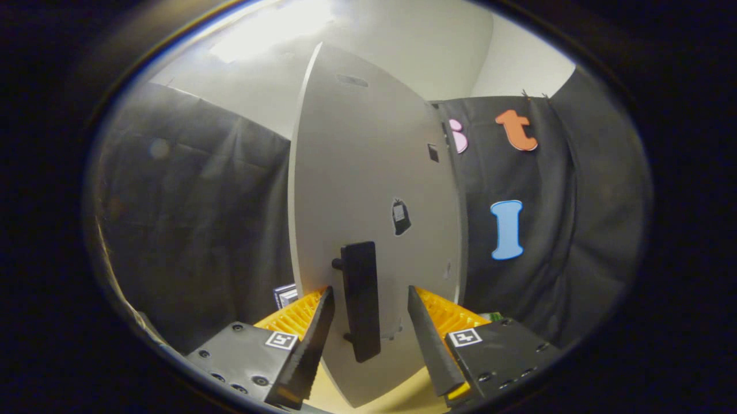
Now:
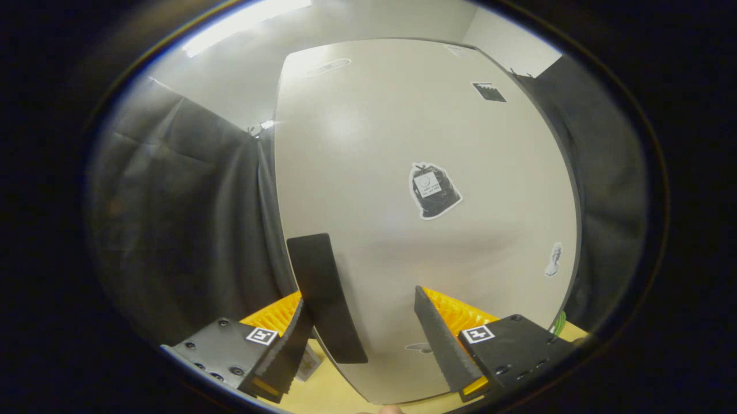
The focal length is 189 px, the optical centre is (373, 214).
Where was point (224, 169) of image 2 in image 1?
[276, 174]
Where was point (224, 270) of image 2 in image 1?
[269, 246]
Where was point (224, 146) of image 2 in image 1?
[276, 155]
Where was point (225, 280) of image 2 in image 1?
[268, 253]
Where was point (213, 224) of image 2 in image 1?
[265, 213]
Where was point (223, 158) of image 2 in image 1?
[275, 165]
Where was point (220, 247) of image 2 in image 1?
[269, 230]
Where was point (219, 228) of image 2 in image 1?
[269, 217]
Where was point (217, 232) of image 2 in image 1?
[268, 219]
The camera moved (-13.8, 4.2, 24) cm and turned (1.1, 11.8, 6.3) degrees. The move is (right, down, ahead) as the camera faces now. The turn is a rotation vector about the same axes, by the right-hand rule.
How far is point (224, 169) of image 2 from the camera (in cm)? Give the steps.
In image 1: (276, 174)
Lens distortion: too large to triangulate
Estimated depth ≈ 61.0 cm
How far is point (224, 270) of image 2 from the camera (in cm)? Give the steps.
In image 1: (269, 246)
Lens distortion: too large to triangulate
Estimated depth ≈ 51.4 cm
